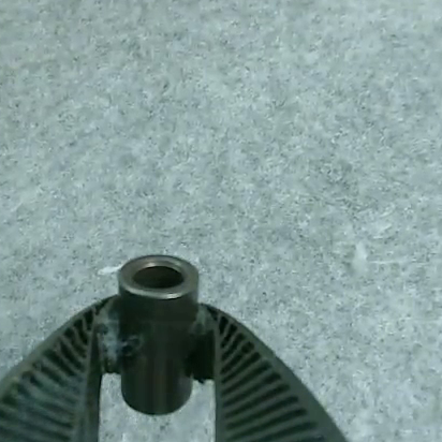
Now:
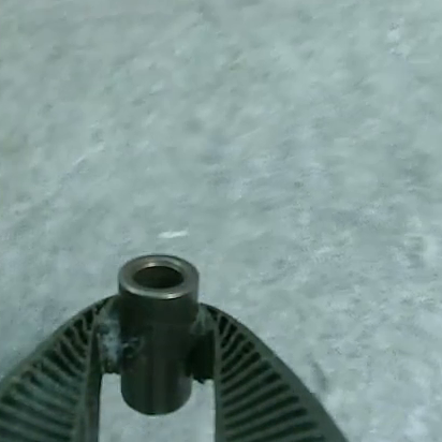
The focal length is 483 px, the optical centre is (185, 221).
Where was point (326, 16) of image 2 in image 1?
[246, 45]
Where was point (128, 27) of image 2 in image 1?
[58, 73]
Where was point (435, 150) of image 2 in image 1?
[358, 161]
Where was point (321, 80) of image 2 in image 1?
[246, 106]
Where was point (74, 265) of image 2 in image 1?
[17, 311]
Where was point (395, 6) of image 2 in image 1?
[309, 30]
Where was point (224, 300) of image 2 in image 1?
hidden
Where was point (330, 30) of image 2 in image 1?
[251, 58]
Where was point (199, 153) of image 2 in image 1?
[134, 187]
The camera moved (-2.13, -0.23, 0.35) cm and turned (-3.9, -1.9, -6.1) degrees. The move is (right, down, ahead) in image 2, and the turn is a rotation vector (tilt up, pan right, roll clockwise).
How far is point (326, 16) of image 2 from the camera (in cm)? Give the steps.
Match in image 1: (246, 45)
Lens distortion: small
Without the rotation = (246, 45) rotated by (3.9, 1.9, 6.1) degrees = (285, 14)
Disparity in x = 285 - 326 = -41 px
Pixels from centre = 285 - 185 = 100 px
Depth = (focal length · move right - pixels from centre · move ahead) / disparity = (483 · (-2.13) - 100 · 0.35) / (-41) = (-1028.79 - 35) / (-41) = -1063.79 / (-41) = 25.9 cm
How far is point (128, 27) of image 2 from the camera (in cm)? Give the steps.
Match in image 1: (58, 73)
Lens distortion: small
Without the rotation = (58, 73) rotated by (3.9, 1.9, 6.1) degrees = (90, 25)
Disparity in x = 90 - 128 = -38 px
Pixels from centre = 90 - 185 = -95 px
Depth = (focal length · move right - pixels from centre · move ahead) / disparity = (483 · (-2.13) - (-95) · 0.35) / (-38) = (-1028.79 - (-33.25)) / (-38) = -995.54 / (-38) = 26.2 cm
